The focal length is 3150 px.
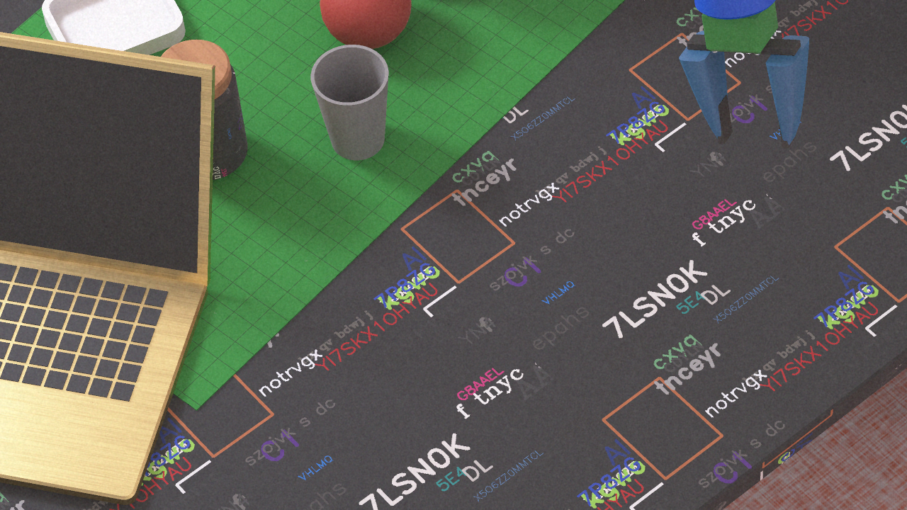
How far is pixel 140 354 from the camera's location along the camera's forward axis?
2.581 meters

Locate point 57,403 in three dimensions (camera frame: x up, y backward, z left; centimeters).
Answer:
(-12.1, -255.9, 32.2)

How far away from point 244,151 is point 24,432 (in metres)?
0.326

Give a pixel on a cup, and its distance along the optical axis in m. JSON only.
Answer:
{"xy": [352, 99], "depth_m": 2.709}

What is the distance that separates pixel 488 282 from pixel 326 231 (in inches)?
5.84

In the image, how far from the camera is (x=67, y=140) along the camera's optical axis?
8.494 feet

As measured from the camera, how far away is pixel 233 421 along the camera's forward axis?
8.382 ft

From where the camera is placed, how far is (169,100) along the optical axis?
2.550m

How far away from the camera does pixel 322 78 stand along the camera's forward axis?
8.758ft

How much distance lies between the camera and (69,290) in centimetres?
262.3

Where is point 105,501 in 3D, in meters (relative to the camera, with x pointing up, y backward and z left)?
(-0.196, -2.512, 0.277)

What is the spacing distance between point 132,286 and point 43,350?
0.093m

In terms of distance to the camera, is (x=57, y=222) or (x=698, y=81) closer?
(x=698, y=81)

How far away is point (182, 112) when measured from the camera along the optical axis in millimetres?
2551

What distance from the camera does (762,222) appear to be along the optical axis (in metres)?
2.643

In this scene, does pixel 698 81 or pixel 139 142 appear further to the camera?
pixel 139 142

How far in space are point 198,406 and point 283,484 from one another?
0.104 m

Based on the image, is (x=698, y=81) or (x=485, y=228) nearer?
(x=698, y=81)
